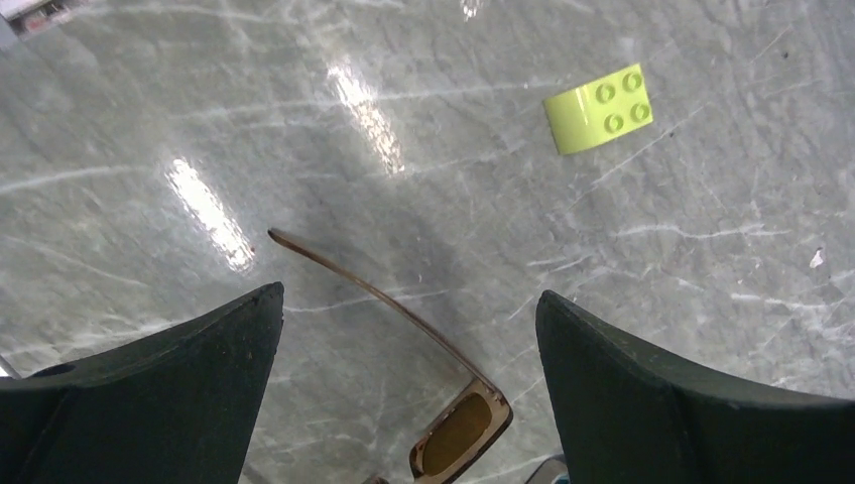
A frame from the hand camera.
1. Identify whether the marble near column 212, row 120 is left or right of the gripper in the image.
left
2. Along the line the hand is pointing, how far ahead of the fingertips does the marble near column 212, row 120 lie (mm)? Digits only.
95
